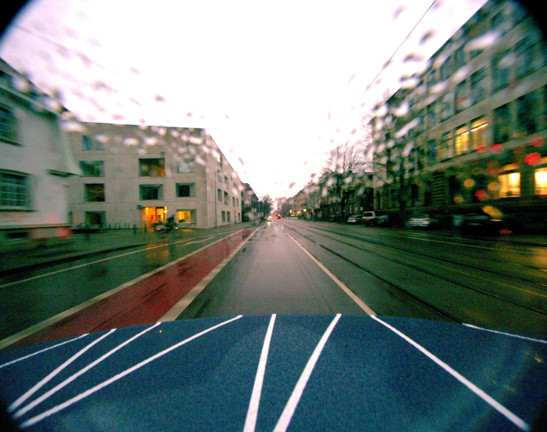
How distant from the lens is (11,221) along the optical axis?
922cm

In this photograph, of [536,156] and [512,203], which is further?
[512,203]

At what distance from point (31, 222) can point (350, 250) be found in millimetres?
16462

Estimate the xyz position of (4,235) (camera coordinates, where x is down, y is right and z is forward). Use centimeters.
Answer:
(82, -1249, 889)

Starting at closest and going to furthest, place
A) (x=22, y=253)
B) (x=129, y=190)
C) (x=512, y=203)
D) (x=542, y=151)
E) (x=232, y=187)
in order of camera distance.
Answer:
(x=22, y=253) → (x=542, y=151) → (x=512, y=203) → (x=129, y=190) → (x=232, y=187)

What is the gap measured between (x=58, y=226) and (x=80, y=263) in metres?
5.76

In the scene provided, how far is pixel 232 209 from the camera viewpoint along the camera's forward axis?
1638 inches

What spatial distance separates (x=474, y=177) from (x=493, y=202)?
3.22 m

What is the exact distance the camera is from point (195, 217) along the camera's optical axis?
26.3m

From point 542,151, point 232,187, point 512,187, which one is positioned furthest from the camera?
point 232,187

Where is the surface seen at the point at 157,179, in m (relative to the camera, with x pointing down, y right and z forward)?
(-5.34, -16.18, 26.64)

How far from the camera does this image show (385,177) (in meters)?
32.2

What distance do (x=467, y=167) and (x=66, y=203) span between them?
3268 cm

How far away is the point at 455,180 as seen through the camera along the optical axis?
2088 centimetres

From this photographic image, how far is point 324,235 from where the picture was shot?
54.2 ft

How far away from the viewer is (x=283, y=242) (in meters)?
12.5

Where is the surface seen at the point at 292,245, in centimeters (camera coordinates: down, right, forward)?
(162, 102, 1119)

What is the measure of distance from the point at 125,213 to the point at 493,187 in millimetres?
40260

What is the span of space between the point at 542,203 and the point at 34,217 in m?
32.1

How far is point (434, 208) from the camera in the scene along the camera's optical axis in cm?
2287

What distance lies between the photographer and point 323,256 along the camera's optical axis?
320 inches

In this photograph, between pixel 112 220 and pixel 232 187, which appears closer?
pixel 112 220

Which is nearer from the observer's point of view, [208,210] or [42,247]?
[42,247]
